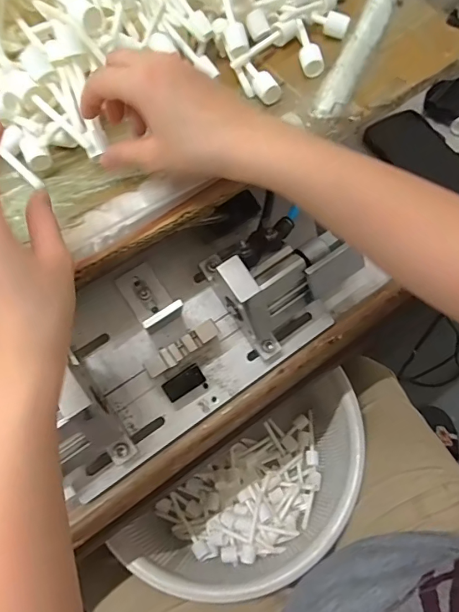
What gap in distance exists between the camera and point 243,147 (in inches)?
10.27

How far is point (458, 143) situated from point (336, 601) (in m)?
0.505

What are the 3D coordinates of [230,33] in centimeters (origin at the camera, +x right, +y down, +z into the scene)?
(0.1, -23.8, 37.5)

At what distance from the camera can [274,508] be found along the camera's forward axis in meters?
0.595

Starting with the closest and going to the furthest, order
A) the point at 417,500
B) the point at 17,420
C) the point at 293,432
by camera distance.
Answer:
the point at 17,420
the point at 417,500
the point at 293,432

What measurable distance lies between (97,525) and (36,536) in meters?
0.179

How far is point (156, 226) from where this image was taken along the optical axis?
325 mm

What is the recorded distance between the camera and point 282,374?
0.418 metres

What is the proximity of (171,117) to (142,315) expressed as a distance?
19.1 cm

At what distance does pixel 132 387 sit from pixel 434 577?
0.264 metres

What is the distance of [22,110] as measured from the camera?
36.0 cm

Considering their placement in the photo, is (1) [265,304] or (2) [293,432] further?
(2) [293,432]

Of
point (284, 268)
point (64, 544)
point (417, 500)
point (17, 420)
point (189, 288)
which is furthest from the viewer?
point (417, 500)

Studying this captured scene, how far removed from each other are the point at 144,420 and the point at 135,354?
59 mm

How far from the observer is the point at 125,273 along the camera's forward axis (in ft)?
1.333

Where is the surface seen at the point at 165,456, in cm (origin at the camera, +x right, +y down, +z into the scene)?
(-5.7, 13.3, 39.0)

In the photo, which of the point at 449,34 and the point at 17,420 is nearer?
the point at 17,420

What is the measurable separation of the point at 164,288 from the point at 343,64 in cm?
24.9

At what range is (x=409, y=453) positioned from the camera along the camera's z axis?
536 millimetres

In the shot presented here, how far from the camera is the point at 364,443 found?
55.2cm

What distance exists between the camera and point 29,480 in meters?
0.226

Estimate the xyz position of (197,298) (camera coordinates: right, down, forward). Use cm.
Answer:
(-3.0, -0.7, 41.6)
